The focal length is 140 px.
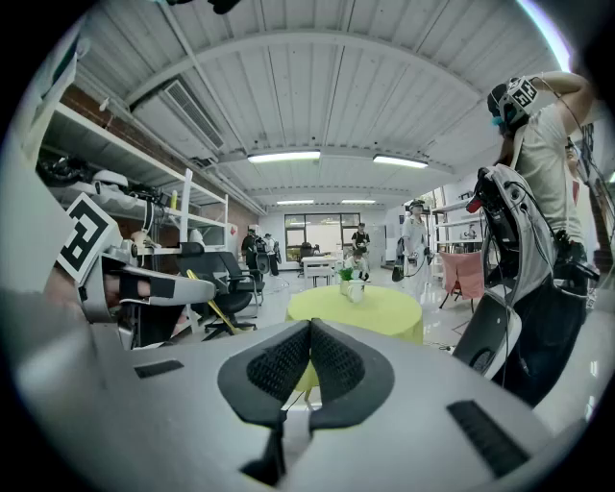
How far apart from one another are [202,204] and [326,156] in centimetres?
268.6

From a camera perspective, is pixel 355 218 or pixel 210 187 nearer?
pixel 210 187

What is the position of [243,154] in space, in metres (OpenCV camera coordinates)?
(-1.164, -1.639, 2.133)

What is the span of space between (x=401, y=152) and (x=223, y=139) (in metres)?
3.732

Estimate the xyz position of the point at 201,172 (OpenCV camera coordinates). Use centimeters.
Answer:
(-228.4, -159.3, 241.3)

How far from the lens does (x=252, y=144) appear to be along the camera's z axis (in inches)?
95.05

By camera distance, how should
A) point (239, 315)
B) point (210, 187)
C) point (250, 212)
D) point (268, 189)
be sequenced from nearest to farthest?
point (239, 315)
point (210, 187)
point (268, 189)
point (250, 212)

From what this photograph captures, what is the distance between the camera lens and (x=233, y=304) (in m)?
1.426

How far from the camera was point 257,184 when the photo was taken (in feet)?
14.065

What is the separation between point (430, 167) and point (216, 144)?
469.5cm

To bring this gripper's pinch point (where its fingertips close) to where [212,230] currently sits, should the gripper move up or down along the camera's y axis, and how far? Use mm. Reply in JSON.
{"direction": "up", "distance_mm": 423}

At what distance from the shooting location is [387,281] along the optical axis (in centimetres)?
389.2

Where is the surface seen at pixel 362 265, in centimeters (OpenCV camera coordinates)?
(113.9, 37.3, 308.5)

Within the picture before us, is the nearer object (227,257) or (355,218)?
(227,257)

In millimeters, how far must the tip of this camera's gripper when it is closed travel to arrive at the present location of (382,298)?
755

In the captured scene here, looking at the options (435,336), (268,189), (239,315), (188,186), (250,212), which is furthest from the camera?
(250,212)

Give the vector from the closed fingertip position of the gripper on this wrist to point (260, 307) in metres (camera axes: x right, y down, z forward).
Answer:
(-0.932, 1.044, 2.448)

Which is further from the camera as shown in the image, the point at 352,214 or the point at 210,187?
the point at 352,214

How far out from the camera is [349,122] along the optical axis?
1968 millimetres

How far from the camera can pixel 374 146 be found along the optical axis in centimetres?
256.9

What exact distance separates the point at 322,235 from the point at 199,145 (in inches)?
191.02

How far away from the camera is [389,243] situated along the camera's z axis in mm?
5867

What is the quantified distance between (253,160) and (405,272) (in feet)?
10.427

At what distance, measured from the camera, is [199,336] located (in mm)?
1431

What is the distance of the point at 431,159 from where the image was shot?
265.6 cm

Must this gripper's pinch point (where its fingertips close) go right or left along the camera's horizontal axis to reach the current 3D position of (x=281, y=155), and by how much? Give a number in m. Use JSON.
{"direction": "left", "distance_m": 0.516}

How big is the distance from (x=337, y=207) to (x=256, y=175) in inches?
133.44
